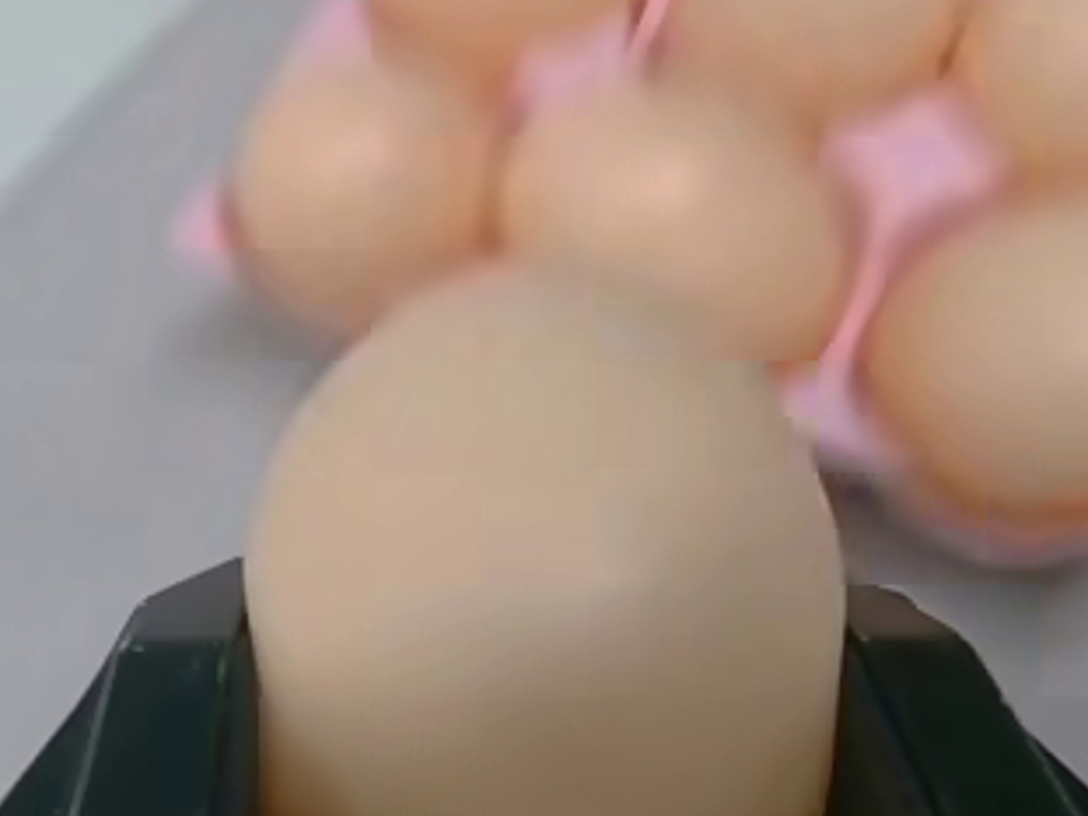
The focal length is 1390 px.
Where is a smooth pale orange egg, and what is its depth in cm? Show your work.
Pixel: (676, 194)
Edge pixels: (525, 129), (849, 279)
Size in pixels = √((849 - 525)² + (279 - 129)²) = 357 px
Actual size ≈ 4.2 cm
Distance from the camera = focal length · actual size / size in pixels = 1390 · 4.2 / 357 = 16.4 cm
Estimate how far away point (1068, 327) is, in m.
0.144
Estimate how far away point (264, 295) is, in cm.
17.9
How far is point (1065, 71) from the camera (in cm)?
16.4
